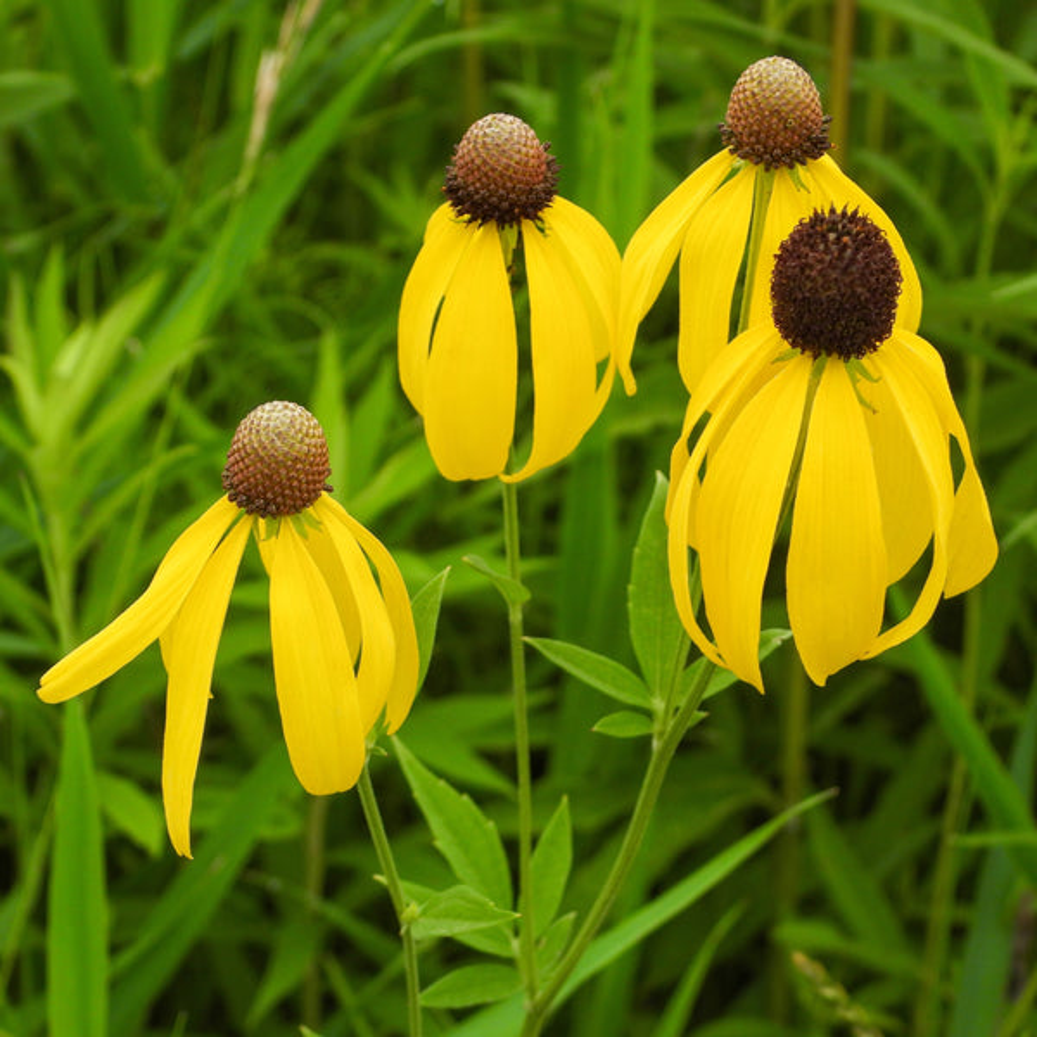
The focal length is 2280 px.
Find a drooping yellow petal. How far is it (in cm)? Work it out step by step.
Position in the image: (194, 678)
Opposite edges: (173, 847), (239, 522)
Apparent span = sqrt((239 - 173)^2 + (847 - 522)^2) = 332 px
True span: about 3.8 cm
Distance = focal length * true span / apparent span = 2280 * 3.8 / 332 = 26.1 cm
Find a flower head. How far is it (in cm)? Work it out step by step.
Position in the image: (825, 462)
Opposite edges: (807, 673), (849, 213)
Apparent span = sqrt((849 - 807)^2 + (673 - 213)^2) = 462 px
True span: about 5.2 cm
Distance = focal length * true span / apparent span = 2280 * 5.2 / 462 = 25.7 cm
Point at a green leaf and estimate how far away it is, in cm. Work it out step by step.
Position in the image: (655, 600)
Opposite edges: (655, 474), (659, 697)
Apparent span = sqrt((659 - 655)^2 + (697 - 474)^2) = 223 px
True span: about 3.0 cm
Distance = focal length * true span / apparent span = 2280 * 3.0 / 223 = 30.7 cm
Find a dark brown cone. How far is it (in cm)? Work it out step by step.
Position in the image: (835, 286)
Opposite edges: (833, 355), (837, 209)
Apparent span = sqrt((837 - 833)^2 + (355 - 209)^2) = 146 px
True span: about 1.7 cm
Distance = focal length * true span / apparent span = 2280 * 1.7 / 146 = 26.5 cm
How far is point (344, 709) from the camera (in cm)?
25.6
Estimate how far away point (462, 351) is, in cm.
27.6
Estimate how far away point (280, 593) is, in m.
0.261
